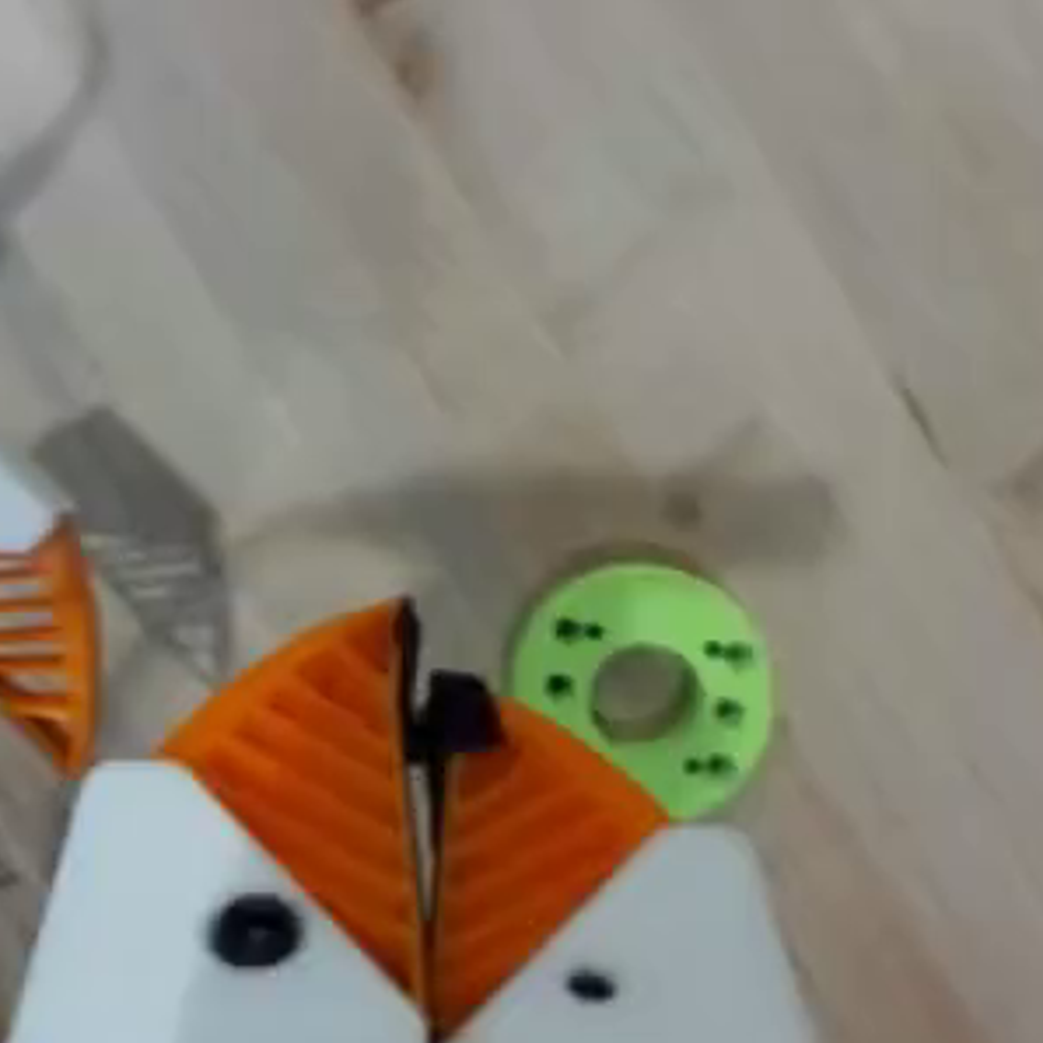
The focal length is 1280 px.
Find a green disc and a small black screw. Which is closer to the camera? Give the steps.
Green disc: pixel (642, 659), depth ≈ 44.2 cm
Small black screw: pixel (260, 925), depth ≈ 14.4 cm
Depths: 14.4 < 44.2
Closer: small black screw
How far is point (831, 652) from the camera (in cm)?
44.2
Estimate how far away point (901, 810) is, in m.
0.448
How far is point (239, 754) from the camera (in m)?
0.167
